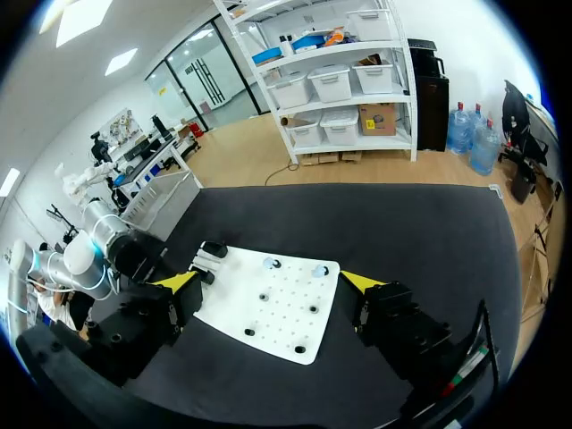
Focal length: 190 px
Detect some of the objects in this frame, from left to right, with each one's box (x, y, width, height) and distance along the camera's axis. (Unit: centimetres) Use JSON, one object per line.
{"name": "gray plastic crate", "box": [121, 172, 78, 69], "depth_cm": 65.7}
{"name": "white pegboard", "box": [193, 247, 147, 118], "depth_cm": 25.1}
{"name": "white storage bin", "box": [268, 72, 44, 37], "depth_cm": 120.0}
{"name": "white metal shelf", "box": [277, 83, 133, 33], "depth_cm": 93.3}
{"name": "white storage bin", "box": [289, 110, 36, 37], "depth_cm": 152.3}
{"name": "white metal shelf", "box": [293, 128, 119, 27], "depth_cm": 123.8}
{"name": "cardboard box", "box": [300, 154, 19, 11], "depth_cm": 170.5}
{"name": "white storage bin", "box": [307, 64, 45, 39], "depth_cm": 103.6}
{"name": "cardboard box", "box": [319, 152, 20, 12], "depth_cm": 163.5}
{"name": "white storage bin", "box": [320, 106, 39, 40], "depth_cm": 130.7}
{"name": "cardboard box", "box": [341, 151, 21, 12], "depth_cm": 153.9}
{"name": "white storage bin", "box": [353, 62, 40, 32], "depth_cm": 94.4}
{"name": "cardboard box", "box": [359, 103, 37, 33], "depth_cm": 124.6}

